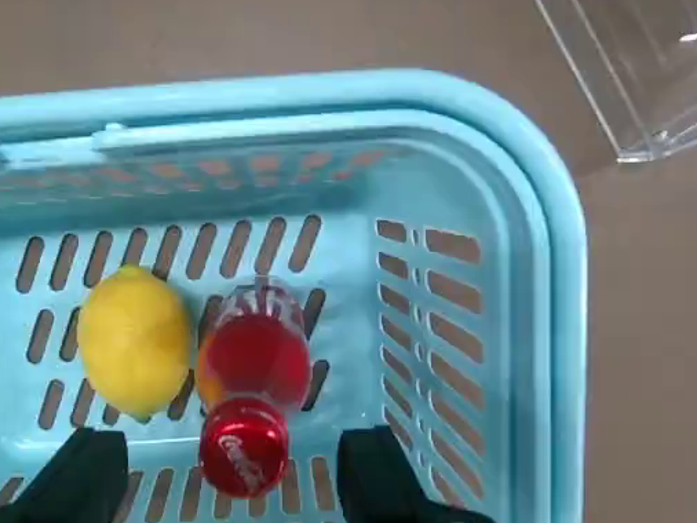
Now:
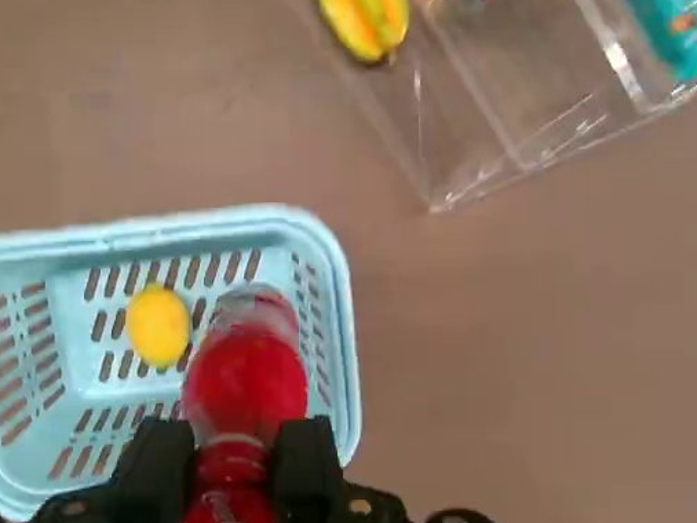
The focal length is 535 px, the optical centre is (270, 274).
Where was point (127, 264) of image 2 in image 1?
[89, 233]
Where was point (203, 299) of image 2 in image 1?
[217, 299]
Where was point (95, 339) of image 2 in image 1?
[33, 358]
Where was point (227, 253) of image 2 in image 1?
[264, 221]
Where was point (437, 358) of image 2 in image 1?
[607, 415]
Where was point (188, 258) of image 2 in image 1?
[194, 226]
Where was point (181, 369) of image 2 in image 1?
[175, 415]
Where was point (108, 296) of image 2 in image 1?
[56, 287]
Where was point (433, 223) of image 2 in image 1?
[622, 185]
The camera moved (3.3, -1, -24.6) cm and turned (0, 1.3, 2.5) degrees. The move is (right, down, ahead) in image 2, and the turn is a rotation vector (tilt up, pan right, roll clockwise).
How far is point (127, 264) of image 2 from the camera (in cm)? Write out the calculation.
In image 1: (89, 233)
Lens distortion: small
With the camera's turn undone = (89, 233) rotated by (0, -1.3, -2.5) degrees = (74, 241)
Shift in x = 74 - 127 = -53 px
Pixels from centre = 74 - 270 = -196 px
Depth = (focal length * move right - pixels from centre * move ahead) / shift = (535 * 3.3 - (-196) * (-24.6)) / (-53) = (1765.5 - 4821.6) / (-53) = -3056.1 / (-53) = 57.7 cm
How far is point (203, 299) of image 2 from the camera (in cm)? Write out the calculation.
In image 1: (217, 299)
Lens distortion: small
With the camera's turn undone = (217, 299) rotated by (0, -1.3, -2.5) degrees = (206, 302)
Shift in x = 206 - 203 = 3 px, too small to triangulate
Depth ≈ 58.6 cm
